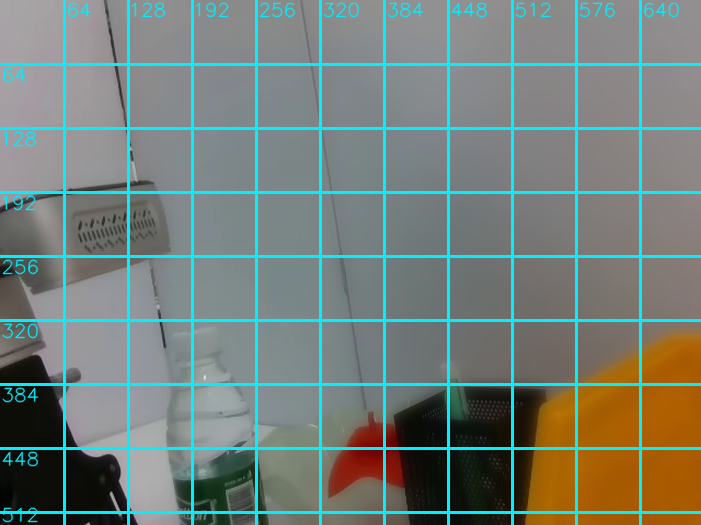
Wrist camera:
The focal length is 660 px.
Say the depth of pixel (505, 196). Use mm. Around 589mm.
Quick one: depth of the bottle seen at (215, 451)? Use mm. Around 453mm.
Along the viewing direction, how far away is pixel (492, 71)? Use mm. Around 579mm.
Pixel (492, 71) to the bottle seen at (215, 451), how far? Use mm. Around 385mm.
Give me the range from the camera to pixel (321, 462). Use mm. Around 614mm.
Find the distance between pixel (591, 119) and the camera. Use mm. Around 528mm.
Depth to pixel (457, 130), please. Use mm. Around 611mm.
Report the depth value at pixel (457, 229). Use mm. Around 628mm.
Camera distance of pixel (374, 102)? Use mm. Around 676mm.
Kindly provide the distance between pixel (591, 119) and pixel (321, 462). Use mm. Around 378mm.
